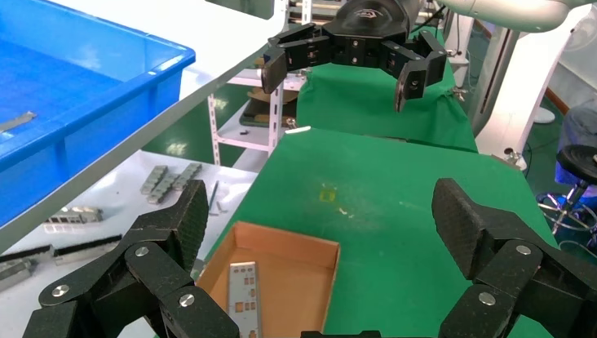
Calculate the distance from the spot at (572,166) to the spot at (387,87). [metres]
1.049 m

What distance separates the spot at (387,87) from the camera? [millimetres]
1383 mm

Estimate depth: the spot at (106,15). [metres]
0.630 m

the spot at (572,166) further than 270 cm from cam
No

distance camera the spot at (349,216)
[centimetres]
70.3 cm

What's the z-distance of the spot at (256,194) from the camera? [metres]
0.734 m

